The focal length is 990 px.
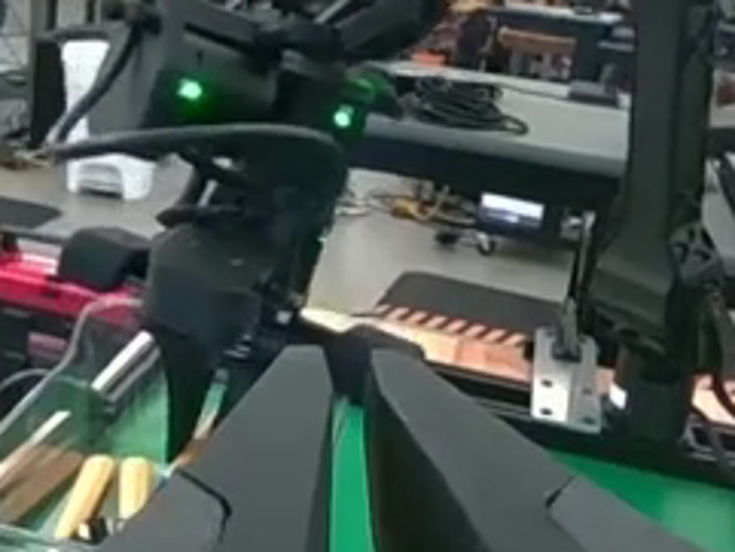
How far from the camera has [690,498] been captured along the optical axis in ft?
2.313

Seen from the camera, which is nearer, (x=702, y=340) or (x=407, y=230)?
(x=702, y=340)

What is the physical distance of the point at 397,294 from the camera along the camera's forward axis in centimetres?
338.8

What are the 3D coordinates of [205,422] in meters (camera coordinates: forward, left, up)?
(0.504, 0.083, -0.074)

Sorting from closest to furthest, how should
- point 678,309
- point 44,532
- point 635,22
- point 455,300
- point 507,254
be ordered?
point 44,532 < point 635,22 < point 678,309 < point 455,300 < point 507,254

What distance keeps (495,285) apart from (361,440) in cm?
352.8

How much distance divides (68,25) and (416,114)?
4173 millimetres

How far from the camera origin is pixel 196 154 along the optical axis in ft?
1.456

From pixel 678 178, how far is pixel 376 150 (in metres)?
0.516

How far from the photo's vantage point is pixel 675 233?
2.231 ft

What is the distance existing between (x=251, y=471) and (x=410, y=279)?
136.39 inches

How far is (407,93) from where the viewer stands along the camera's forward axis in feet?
4.037

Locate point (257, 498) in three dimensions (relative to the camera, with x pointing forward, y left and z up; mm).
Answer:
(71, 8, -16)

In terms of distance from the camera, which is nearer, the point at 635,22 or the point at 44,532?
the point at 44,532

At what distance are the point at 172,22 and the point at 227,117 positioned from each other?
5.0 cm

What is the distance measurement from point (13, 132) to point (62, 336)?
8.455ft

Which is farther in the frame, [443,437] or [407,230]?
[407,230]

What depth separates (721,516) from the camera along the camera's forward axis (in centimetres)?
68.5

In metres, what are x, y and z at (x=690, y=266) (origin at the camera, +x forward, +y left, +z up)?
(0.693, -0.215, 0.007)

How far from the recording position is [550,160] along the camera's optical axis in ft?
3.586

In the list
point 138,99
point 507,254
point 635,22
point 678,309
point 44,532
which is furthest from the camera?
point 507,254

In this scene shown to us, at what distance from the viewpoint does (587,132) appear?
1.205m

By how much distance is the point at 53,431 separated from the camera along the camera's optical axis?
613mm
